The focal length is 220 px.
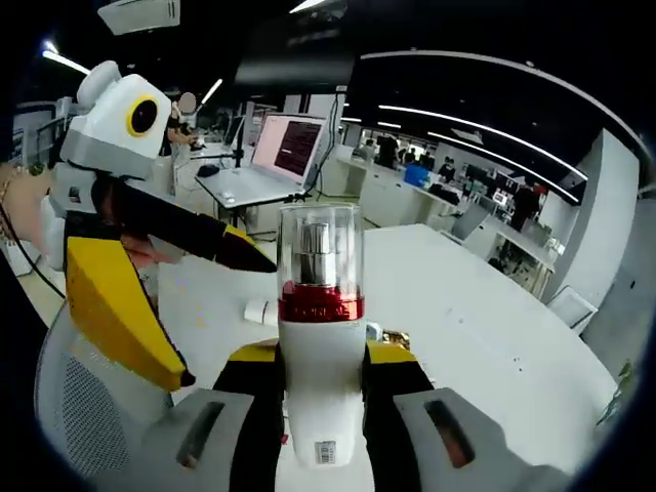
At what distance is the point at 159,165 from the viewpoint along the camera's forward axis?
4.924 ft

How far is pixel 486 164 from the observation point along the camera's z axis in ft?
14.062

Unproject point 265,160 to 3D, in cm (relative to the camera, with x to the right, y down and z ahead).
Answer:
(-21.8, -32.3, 74.4)

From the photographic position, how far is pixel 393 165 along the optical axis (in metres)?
4.593

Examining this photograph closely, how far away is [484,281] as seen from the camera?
0.662 m

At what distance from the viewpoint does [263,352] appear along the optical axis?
90 mm

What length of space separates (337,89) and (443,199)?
7.519 ft

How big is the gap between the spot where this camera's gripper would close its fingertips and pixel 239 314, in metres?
0.300

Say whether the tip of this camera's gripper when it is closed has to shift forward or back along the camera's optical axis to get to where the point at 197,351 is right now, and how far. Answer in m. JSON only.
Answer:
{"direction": "forward", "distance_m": 0.145}

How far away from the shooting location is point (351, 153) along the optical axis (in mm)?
3504

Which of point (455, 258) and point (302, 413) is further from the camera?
point (455, 258)

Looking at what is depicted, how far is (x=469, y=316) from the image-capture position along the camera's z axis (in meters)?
0.471

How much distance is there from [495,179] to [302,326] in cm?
542.2

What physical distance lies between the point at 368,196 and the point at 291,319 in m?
3.062

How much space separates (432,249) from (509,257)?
2.943 m

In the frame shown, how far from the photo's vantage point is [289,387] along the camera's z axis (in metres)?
0.086

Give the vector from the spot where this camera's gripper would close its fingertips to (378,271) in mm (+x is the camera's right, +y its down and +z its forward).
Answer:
(141, 13, 470)

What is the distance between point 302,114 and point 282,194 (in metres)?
0.292

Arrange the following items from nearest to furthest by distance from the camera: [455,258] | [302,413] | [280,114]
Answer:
[302,413]
[280,114]
[455,258]

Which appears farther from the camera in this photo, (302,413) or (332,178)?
(332,178)

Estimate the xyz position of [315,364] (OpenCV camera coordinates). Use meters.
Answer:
(-0.004, 0.050, 0.084)

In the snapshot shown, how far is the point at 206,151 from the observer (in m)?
1.223

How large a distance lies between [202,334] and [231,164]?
1.267 m

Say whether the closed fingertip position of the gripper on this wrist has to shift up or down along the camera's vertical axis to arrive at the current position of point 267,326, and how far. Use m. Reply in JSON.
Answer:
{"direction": "down", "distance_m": 0.085}

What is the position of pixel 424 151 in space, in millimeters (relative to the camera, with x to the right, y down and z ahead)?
(2566, -2453, 4750)

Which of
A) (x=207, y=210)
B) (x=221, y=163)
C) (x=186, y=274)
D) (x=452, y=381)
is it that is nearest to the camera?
(x=452, y=381)

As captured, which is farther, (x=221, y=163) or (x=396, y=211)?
(x=396, y=211)
